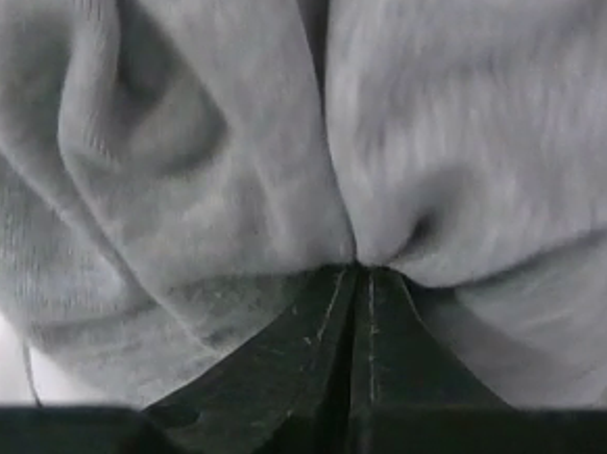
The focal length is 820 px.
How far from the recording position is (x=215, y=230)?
0.395ft

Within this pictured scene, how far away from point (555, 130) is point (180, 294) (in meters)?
0.06

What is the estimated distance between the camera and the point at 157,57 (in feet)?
0.37

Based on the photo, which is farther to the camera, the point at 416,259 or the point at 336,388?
the point at 416,259

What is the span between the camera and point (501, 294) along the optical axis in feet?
0.40

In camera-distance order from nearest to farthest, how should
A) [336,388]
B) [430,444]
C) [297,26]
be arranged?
[430,444], [336,388], [297,26]

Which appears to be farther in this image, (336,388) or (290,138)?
(290,138)

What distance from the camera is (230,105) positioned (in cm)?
11.2

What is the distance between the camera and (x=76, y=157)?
0.382 feet

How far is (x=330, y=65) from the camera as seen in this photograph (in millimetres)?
111

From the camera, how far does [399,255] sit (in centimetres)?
12.2

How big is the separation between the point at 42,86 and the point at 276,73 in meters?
0.03

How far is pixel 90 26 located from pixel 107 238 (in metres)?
0.04

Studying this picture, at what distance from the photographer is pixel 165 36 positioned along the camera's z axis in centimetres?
11.1

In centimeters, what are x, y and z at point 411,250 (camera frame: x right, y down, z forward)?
(1.6, 0.3, 12.0)

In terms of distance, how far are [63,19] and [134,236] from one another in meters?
0.03

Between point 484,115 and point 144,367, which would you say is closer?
point 484,115

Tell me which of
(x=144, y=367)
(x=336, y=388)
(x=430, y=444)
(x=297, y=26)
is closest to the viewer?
(x=430, y=444)

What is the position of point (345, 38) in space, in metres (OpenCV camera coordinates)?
(0.006, -0.026, 0.109)

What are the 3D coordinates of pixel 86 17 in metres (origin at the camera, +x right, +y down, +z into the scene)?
(-0.028, -0.027, 0.107)

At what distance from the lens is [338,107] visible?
0.11 m

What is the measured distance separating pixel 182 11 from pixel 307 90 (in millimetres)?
19
